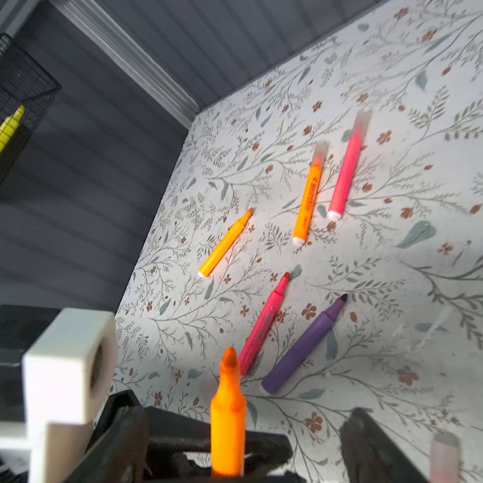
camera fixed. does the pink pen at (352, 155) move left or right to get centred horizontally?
Left
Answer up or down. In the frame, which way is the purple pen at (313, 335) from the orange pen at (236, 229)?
Down
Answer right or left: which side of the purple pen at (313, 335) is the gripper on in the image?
Left
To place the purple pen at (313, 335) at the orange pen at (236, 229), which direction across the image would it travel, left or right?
Left
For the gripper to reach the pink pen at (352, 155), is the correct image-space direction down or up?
Up
